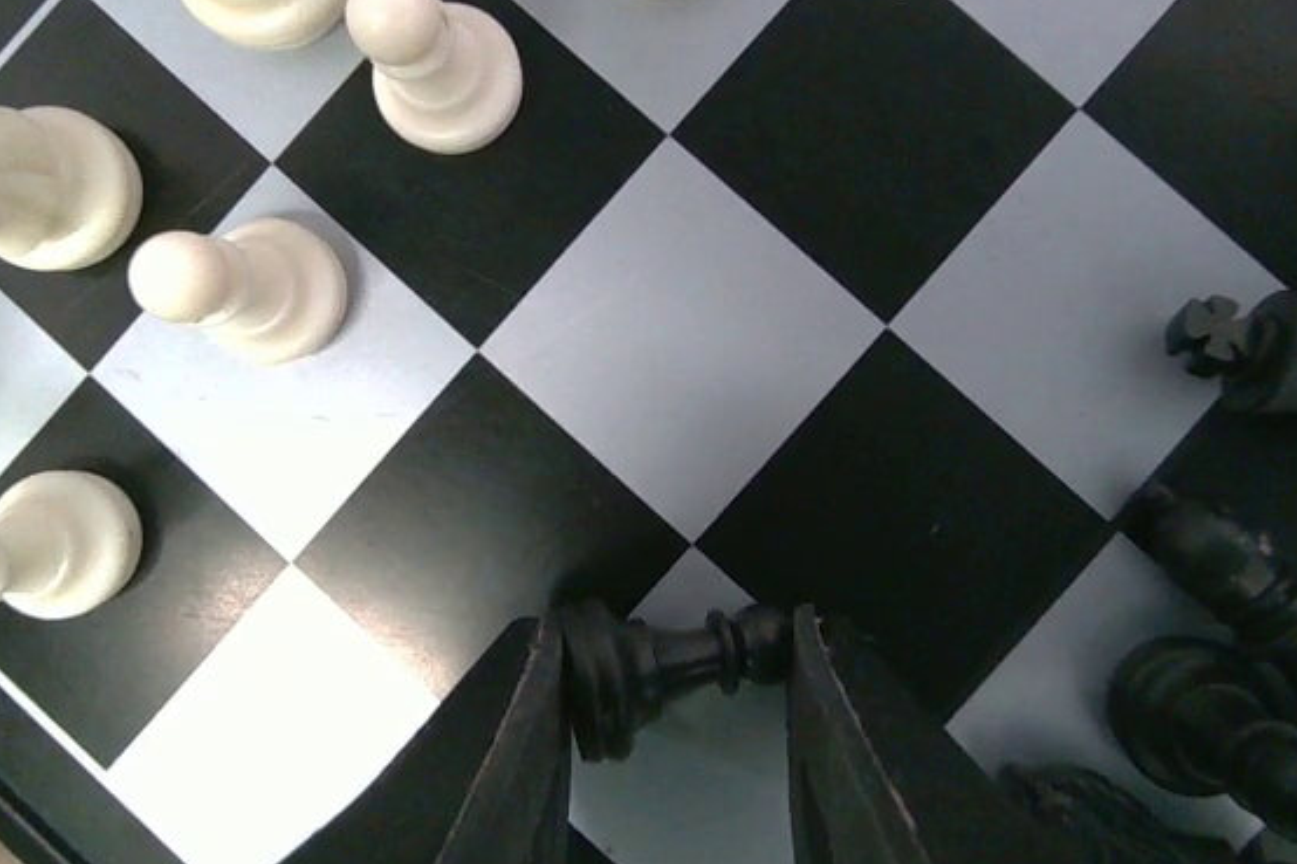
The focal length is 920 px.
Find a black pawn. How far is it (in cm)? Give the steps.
Location: (1195, 712)
Edges: (1218, 795), (1266, 678)
Apparent size = √((1266 - 1218)² + (795 - 678)²) = 126 px
Real size ≈ 1.2 cm
Distance from the camera = focal length · real size / apparent size = 920 · 1.2 / 126 = 8.8 cm
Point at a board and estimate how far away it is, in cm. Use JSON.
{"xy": [790, 310], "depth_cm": 9.9}
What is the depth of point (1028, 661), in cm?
9.7
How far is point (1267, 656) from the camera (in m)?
0.088
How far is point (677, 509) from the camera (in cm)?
9.9
